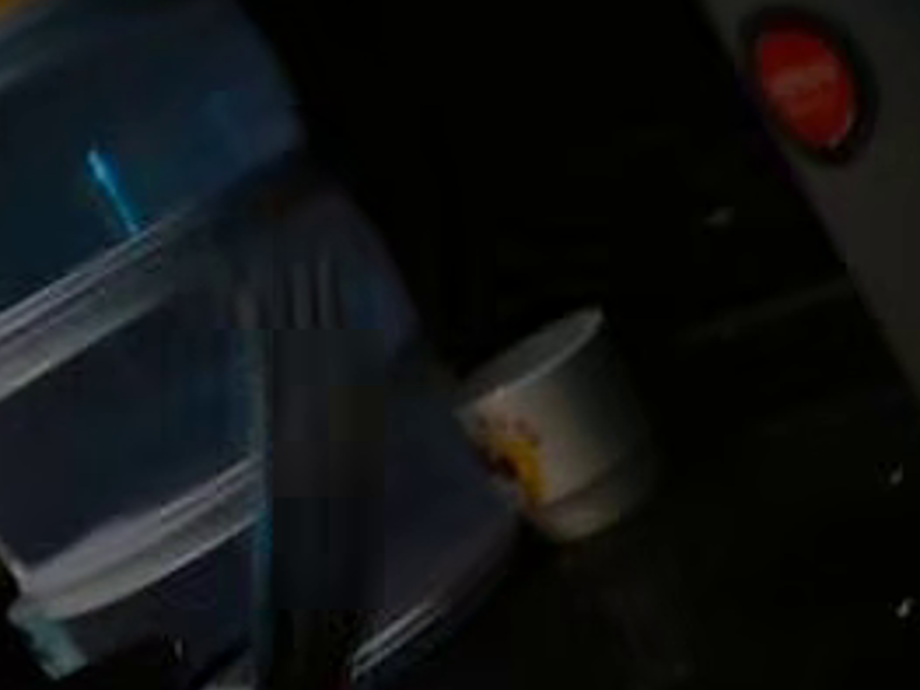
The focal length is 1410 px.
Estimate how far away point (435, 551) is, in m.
0.633
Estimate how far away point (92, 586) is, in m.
0.622
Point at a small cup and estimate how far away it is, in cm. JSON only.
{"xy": [554, 418], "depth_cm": 61.9}
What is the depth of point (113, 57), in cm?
58.9
